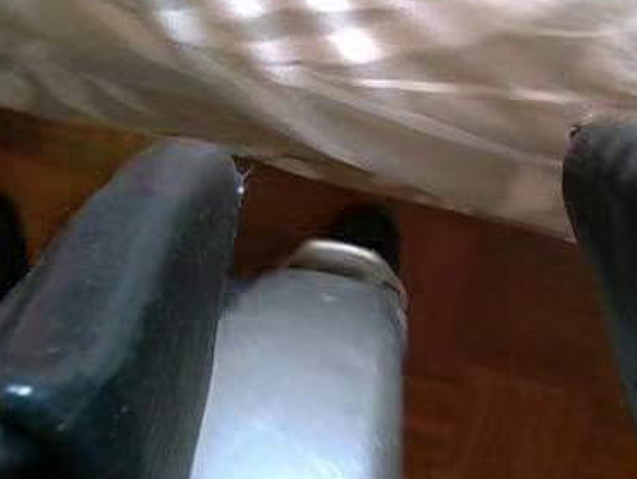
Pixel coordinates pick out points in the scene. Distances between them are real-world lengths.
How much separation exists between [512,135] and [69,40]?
161 millimetres

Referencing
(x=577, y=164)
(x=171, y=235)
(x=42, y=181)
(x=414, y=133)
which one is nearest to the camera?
(x=171, y=235)

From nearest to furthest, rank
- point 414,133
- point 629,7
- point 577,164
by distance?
point 577,164
point 629,7
point 414,133

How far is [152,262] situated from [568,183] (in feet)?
0.201

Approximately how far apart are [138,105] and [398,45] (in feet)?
0.358

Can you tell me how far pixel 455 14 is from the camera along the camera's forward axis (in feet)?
0.717

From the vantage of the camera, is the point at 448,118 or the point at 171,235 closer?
the point at 171,235

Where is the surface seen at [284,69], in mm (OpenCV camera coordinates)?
(-12, -59, 245)

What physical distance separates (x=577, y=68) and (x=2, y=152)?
2.023ft

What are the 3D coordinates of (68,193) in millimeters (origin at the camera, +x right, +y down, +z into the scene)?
(-238, -44, 693)

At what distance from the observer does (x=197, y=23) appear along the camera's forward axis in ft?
0.781

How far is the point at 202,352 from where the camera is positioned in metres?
0.082

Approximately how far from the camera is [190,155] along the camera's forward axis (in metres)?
0.087

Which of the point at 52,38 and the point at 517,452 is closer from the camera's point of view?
the point at 52,38

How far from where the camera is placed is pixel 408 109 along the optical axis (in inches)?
9.74

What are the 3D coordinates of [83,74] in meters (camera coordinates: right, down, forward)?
(-0.088, -0.062, 0.271)

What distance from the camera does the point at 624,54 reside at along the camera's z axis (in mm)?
212

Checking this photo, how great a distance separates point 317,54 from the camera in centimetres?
23.8

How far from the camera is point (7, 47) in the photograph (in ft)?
0.877

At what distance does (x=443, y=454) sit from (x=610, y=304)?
695 millimetres

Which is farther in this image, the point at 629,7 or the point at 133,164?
the point at 629,7

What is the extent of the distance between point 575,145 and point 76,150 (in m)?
0.647

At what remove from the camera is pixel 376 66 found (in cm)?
23.7
